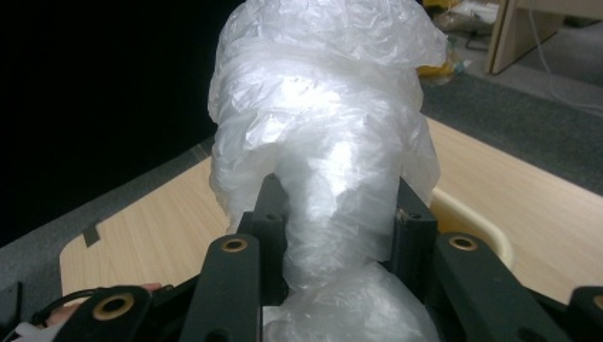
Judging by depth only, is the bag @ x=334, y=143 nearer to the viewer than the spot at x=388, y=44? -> Yep.
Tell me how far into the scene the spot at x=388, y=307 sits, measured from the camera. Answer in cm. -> The spot at x=388, y=307 sits about 7 centimeters away.
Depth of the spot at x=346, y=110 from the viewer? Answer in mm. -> Looks like 86 millimeters.
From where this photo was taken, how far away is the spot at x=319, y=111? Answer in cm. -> Its depth is about 9 centimeters.
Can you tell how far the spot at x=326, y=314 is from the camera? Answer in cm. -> Approximately 7 centimeters.
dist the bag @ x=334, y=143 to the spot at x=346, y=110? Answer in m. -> It comes to 0.01 meters.
